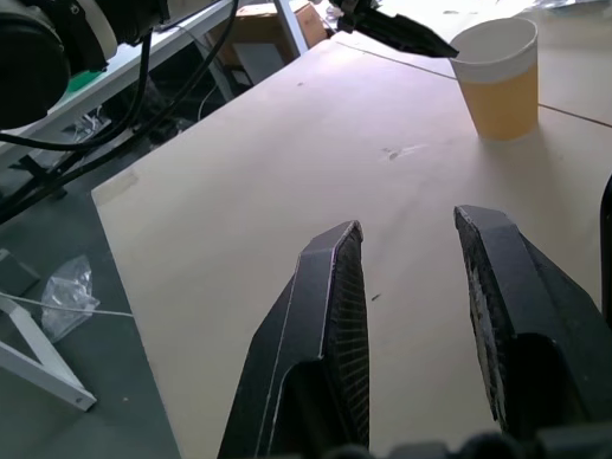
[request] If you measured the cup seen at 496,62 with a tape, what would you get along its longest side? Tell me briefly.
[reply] Maybe 10.2 centimetres.
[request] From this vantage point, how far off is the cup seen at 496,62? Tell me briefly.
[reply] Approximately 36.3 centimetres.
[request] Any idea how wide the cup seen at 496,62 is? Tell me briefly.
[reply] Somewhere near 6.6 centimetres.
